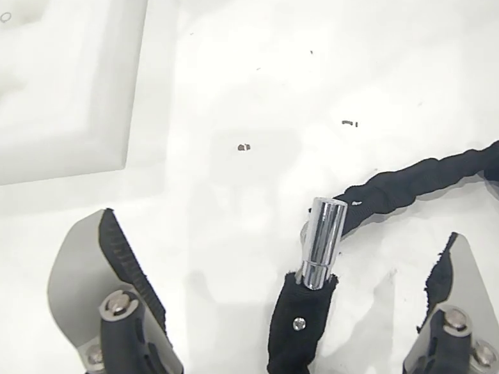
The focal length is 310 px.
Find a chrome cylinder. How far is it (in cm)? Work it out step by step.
Pixel: (323, 242)
Endpoints: (307, 288), (331, 198)
Size in pixels = sqrt((331 - 307)^2 + (288 - 198)^2) = 93 px
Real size ≈ 4.9 cm
Depth = focal length * real size / size in pixels = 310 * 4.9 / 93 = 16.3 cm
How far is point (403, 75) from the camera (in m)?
0.239
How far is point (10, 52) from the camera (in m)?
0.235
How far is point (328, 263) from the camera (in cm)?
16.0
